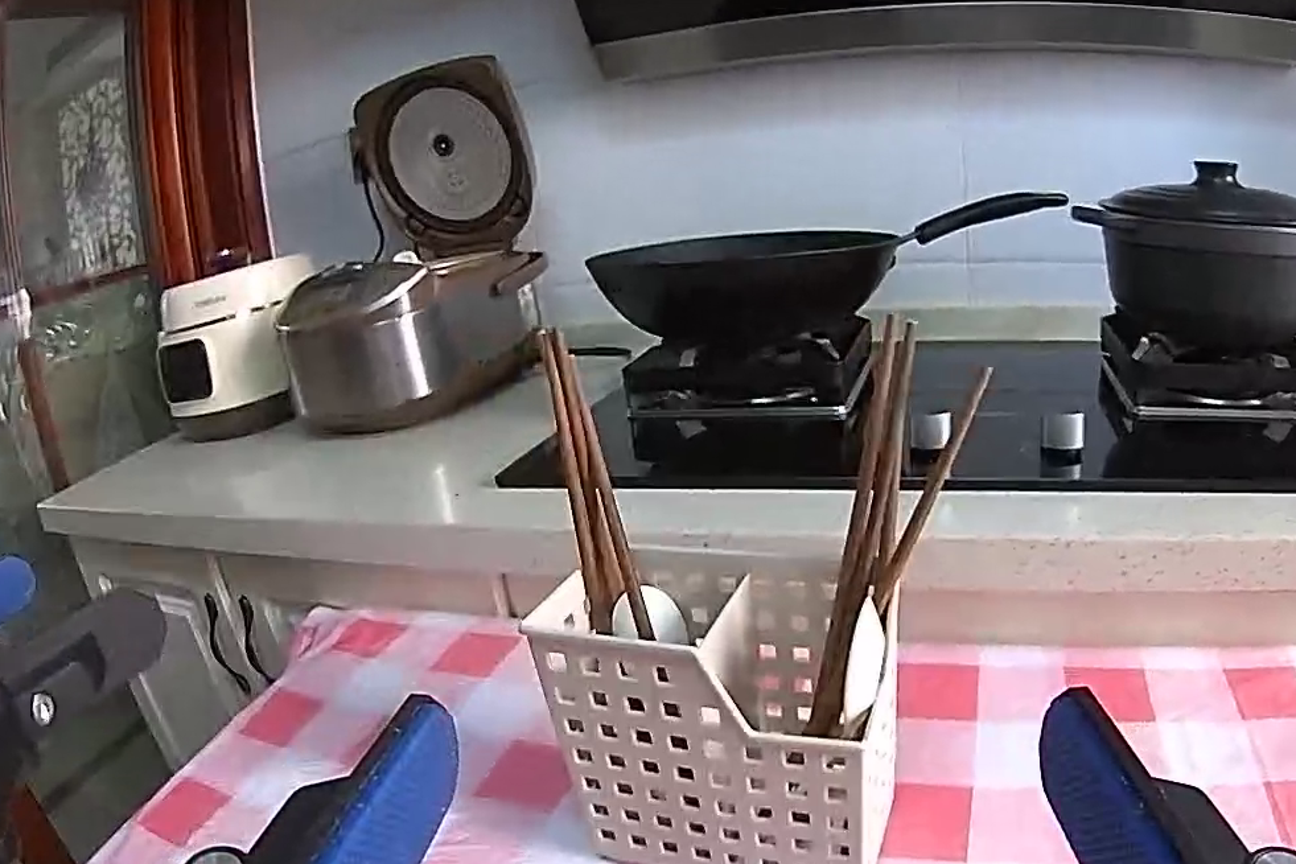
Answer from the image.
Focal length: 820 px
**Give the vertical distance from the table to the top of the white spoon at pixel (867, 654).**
138mm.

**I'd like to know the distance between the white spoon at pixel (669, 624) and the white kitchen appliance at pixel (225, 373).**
854mm.

